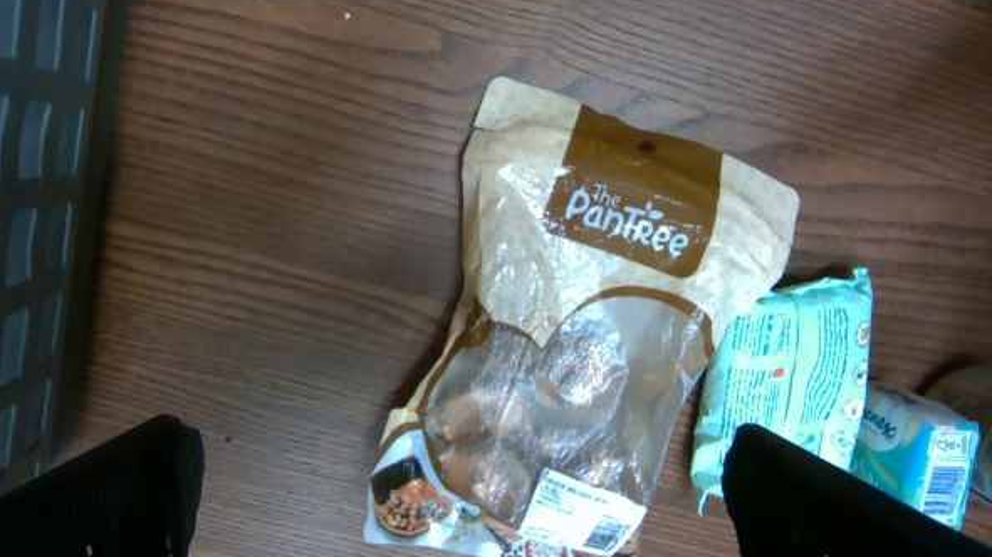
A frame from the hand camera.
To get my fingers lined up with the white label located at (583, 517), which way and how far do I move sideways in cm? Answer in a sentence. Centering the tool tip on the white label located at (583, 517) calls for a sideways translation of 5.9 centimetres to the right.
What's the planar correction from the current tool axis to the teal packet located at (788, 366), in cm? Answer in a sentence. The alignment correction needed for the teal packet located at (788, 366) in gripper coordinates is 15.6 centimetres to the right and 8.6 centimetres down.
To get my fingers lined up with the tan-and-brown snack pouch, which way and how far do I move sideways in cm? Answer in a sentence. Centering the tool tip on the tan-and-brown snack pouch calls for a sideways translation of 7.4 centimetres to the right.
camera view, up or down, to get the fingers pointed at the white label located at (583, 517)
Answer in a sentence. Going by the hand-eye camera, the hand must shift toward the white label located at (583, 517) down.
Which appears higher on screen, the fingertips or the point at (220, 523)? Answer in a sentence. The fingertips are higher in the photo.
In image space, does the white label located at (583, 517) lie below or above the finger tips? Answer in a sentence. In the image, the white label located at (583, 517) is below the finger tips.
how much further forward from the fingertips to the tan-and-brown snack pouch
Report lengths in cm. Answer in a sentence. The approach depth from the fingertips to the tan-and-brown snack pouch is about 14.3 centimetres.
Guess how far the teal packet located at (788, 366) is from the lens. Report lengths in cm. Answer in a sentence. In camera coordinates, the teal packet located at (788, 366) has a depth of 25.4 centimetres.
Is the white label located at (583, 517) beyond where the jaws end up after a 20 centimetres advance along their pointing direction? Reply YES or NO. NO
